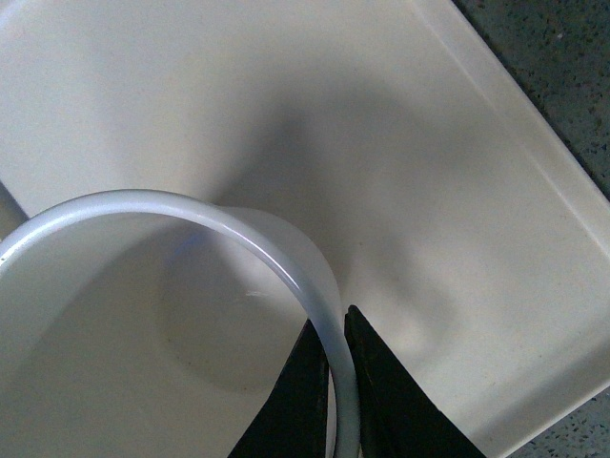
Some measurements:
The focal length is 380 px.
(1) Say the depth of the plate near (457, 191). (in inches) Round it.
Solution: Approximately 7 inches.
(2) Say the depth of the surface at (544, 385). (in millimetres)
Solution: That's 167 millimetres.
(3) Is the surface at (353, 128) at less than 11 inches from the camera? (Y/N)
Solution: Y
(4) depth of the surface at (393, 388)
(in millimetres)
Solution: Maybe 70 millimetres.
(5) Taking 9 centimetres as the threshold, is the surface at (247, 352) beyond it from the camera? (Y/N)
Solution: Y
